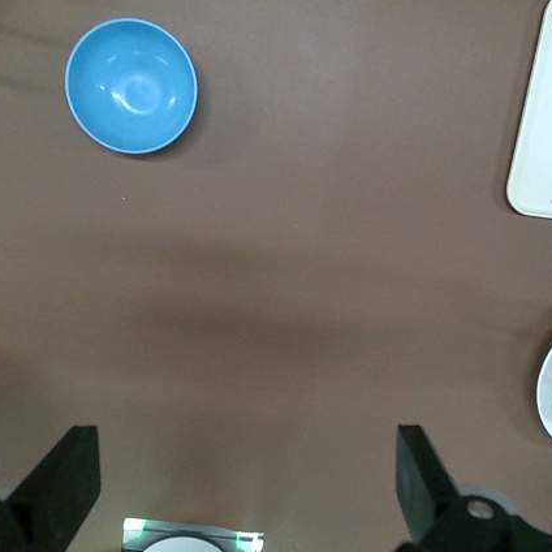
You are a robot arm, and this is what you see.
**Quick check: width of the blue bowl?**
~0.135 m.

**how far away is the blue bowl from the camera in this shot**
~0.547 m.

